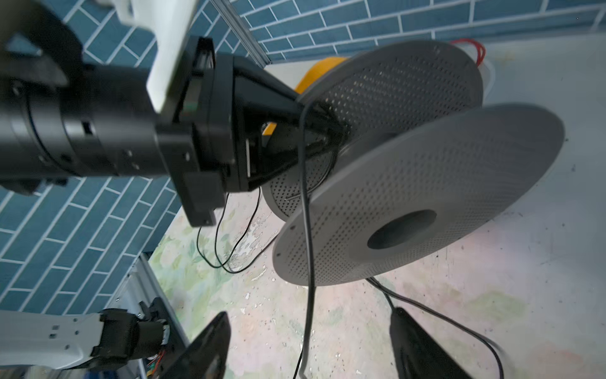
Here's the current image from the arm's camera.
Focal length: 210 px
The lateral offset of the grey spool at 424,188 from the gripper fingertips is 6.4 centimeters to the right.
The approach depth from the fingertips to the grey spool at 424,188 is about 4.2 centimeters.
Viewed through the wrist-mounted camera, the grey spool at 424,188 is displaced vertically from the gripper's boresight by 4.0 centimeters up.
